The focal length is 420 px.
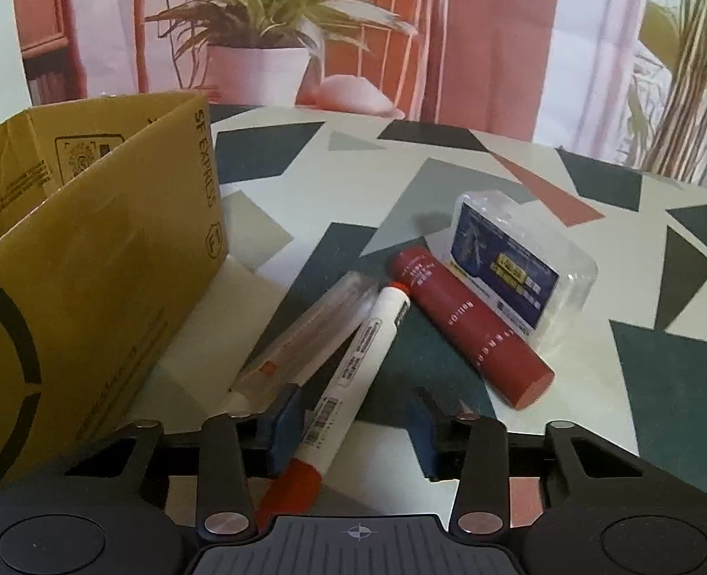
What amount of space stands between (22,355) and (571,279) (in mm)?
210

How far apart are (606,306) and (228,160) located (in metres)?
0.328

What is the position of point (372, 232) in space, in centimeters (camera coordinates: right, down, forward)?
(1.2, -3.6, 28.4)

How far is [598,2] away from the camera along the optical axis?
0.309m

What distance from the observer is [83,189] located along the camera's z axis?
0.126m

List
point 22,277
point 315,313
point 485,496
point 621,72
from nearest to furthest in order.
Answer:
point 485,496 → point 22,277 → point 315,313 → point 621,72

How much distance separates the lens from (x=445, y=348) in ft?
0.674

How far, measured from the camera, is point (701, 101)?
0.327 metres

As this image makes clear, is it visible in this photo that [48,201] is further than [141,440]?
Yes

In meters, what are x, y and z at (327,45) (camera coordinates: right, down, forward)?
(-0.029, -0.274, 0.434)

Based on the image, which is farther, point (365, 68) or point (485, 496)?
point (365, 68)

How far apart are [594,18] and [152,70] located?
22.19 inches

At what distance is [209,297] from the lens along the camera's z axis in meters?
0.232

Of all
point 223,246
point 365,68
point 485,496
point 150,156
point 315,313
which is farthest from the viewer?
point 365,68

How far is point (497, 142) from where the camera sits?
424mm

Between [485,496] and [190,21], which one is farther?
[190,21]

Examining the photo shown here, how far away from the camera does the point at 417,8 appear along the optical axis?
1.247 feet

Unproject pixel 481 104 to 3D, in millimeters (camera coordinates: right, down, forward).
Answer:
(141, -201, 432)

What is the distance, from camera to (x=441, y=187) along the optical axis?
1.099 ft

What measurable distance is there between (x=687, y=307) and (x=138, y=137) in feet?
1.092

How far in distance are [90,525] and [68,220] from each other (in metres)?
0.109

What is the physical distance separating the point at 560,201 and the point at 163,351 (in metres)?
0.316

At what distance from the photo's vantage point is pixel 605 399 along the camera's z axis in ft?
0.594
